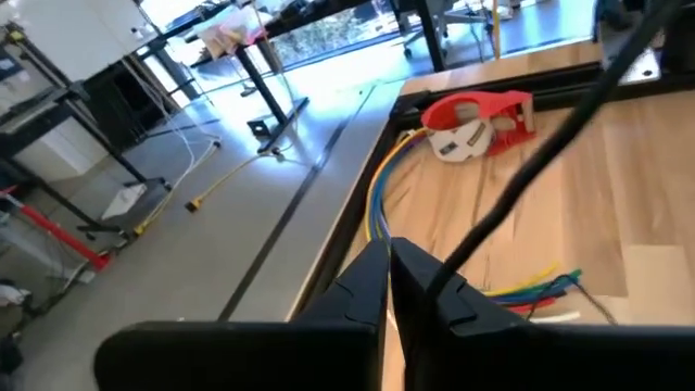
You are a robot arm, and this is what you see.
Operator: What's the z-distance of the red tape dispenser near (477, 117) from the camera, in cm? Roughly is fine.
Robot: 47
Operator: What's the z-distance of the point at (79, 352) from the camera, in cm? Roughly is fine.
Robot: 187
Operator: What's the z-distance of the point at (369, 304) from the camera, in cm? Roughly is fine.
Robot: 6
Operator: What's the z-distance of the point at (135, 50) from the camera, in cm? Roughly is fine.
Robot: 365
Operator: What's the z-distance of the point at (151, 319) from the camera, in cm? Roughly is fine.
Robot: 184
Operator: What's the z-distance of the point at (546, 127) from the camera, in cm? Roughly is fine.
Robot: 45
